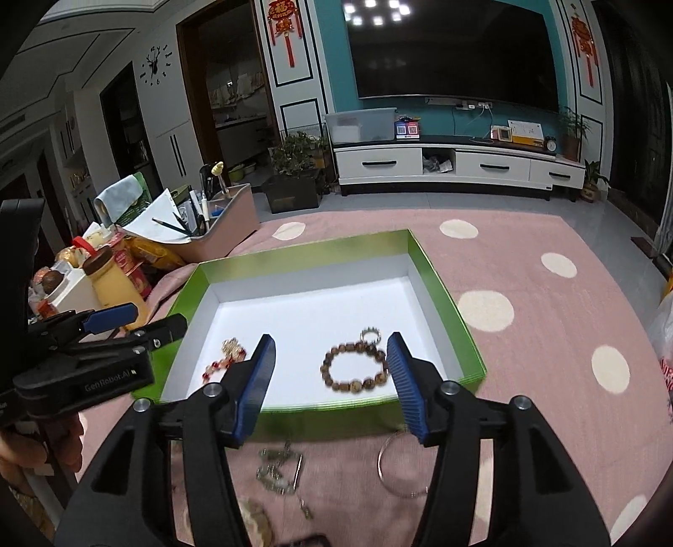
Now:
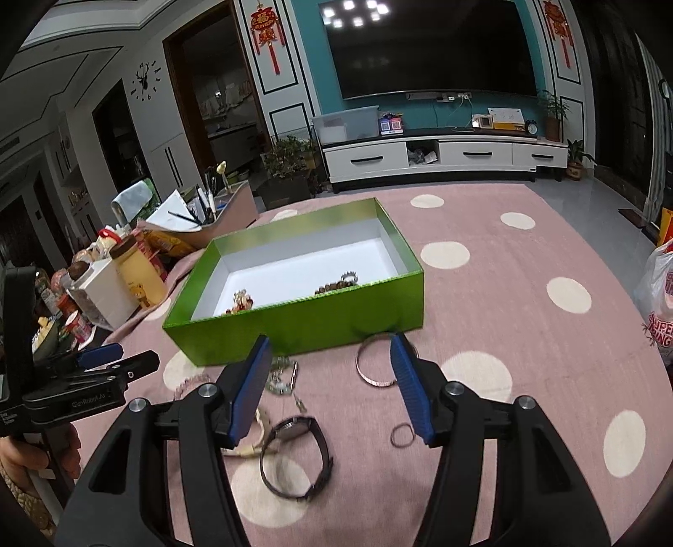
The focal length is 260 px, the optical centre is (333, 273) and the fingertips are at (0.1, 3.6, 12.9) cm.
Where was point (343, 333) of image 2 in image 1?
[363, 422]
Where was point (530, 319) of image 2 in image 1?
[573, 404]
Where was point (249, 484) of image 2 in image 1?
out of view
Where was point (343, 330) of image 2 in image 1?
[363, 419]
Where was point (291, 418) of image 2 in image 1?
[298, 541]
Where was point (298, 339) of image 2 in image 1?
[304, 423]
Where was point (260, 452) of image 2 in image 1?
out of view
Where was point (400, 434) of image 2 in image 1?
out of view
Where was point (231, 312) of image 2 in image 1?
[218, 366]
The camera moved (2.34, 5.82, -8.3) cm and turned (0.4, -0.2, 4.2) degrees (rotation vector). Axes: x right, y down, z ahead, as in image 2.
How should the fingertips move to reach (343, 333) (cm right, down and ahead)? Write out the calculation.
Same point in image 1: (363, 422)
Lens distortion: too large to triangulate
Estimated depth: about 25.0 cm
Right of the camera = (x - centre x) * depth / focal length = (343 - 333) * 25.0 / 260 = 1.0 cm
Down from the camera = (y - centre y) * depth / focal length = (333 - 273) * 25.0 / 260 = 5.8 cm
Offset = (right, down, depth) - fingertips = (1.0, 5.8, 25.0) - (0.1, 3.6, 12.9) = (0.9, 2.2, 12.1) cm
Between the fingers? no
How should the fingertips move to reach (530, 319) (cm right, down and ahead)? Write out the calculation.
Same point in image 1: (573, 404)
Lens distortion: too large to triangulate
Estimated depth: about 22.0 cm
Right of the camera: about 21.6 cm
Down from the camera: about 5.1 cm
Offset = (right, down, depth) - fingertips = (21.6, 5.1, 22.0) - (0.1, 3.6, 12.9) = (21.5, 1.5, 9.1) cm
Between the fingers? no
